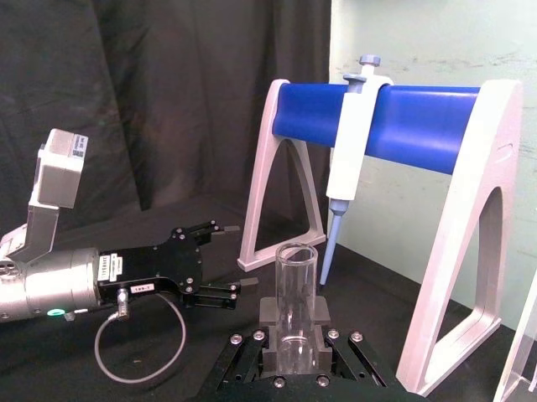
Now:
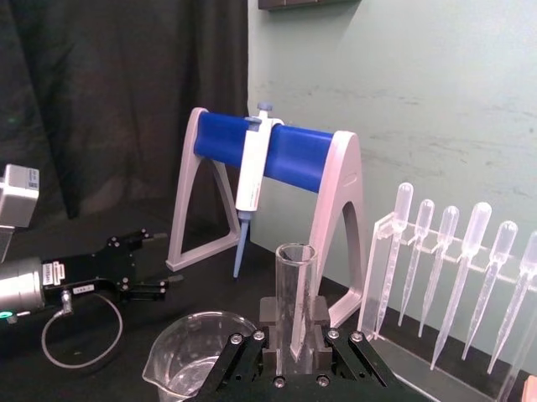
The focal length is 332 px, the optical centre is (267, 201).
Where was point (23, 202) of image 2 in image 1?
[63, 175]
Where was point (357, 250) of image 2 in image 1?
[496, 259]
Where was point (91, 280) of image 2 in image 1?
[151, 279]
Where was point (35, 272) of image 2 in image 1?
[89, 265]
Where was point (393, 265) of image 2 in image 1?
out of view
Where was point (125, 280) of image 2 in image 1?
[189, 280]
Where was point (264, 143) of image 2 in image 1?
[368, 109]
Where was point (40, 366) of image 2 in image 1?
[97, 372]
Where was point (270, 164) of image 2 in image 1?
[374, 138]
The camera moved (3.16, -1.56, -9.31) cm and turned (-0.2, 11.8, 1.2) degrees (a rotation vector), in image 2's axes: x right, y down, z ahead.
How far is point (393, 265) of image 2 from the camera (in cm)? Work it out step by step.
Match in image 1: out of view, so can't triangulate
Depth: about 37.1 cm
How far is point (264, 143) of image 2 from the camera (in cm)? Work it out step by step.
Match in image 1: (368, 109)
Lens distortion: small
Corrected for the turn = (368, 109) rotated by (0.2, -11.8, -1.2) degrees = (295, 110)
Shift in y = 110 - 143 = -33 px
Pixels from centre = 110 - 201 = -91 px
Depth = (focal length * move down - pixels from centre * move ahead) / shift = (332 * (-1.56) - (-91) * (-9.31)) / (-33) = (-517.92 - 847.21) / (-33) = -1365.13 / (-33) = 41.4 cm
